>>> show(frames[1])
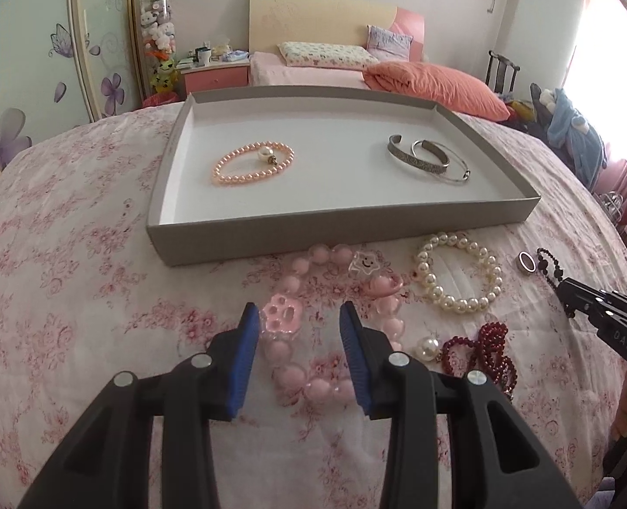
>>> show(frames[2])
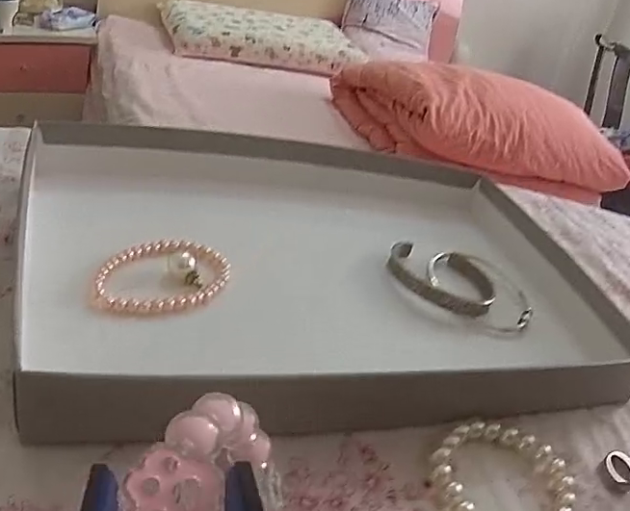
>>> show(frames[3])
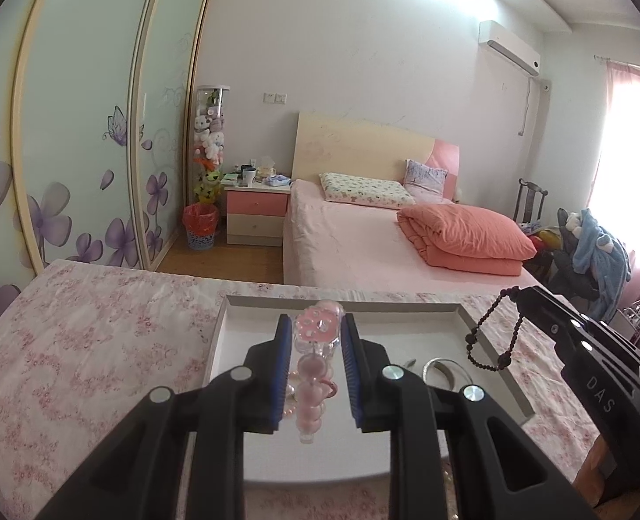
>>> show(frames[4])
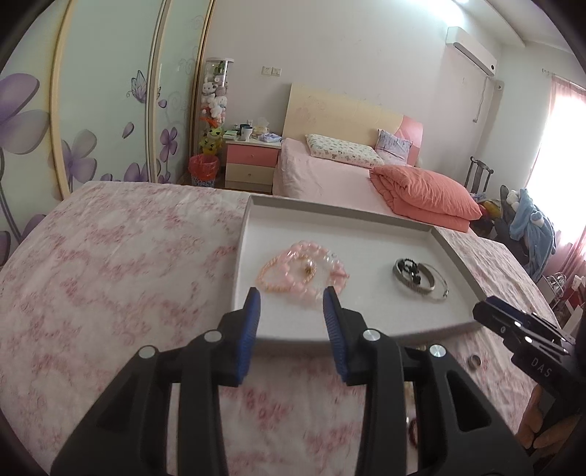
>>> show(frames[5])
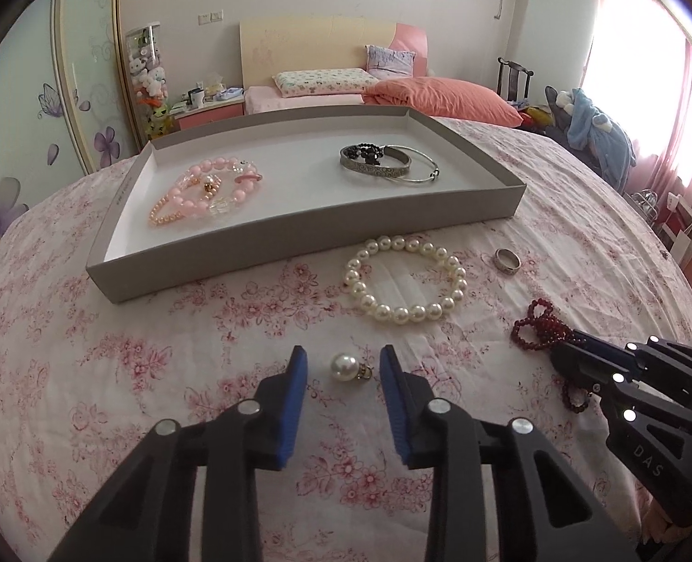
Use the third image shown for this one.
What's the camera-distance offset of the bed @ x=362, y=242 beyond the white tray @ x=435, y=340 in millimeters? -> around 959 mm
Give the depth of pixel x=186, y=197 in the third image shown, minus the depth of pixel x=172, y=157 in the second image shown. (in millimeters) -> 1655 mm
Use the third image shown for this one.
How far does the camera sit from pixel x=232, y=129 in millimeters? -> around 1844 mm
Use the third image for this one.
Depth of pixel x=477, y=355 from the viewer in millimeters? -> around 294 mm
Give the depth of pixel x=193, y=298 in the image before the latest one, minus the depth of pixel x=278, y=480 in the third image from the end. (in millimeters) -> 58 mm
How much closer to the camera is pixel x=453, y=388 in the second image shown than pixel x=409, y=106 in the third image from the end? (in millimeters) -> 1688 mm
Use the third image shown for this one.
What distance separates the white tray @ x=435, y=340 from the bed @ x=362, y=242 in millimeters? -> around 979 mm
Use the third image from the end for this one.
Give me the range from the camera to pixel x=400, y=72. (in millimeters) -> around 1756 mm
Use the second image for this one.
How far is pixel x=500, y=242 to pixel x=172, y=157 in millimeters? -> around 235 mm
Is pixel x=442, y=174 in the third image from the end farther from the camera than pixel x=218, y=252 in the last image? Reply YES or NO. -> YES
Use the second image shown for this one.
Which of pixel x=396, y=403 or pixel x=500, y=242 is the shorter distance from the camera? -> pixel x=396, y=403
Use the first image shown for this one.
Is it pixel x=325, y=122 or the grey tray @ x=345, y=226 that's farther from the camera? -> pixel x=325, y=122
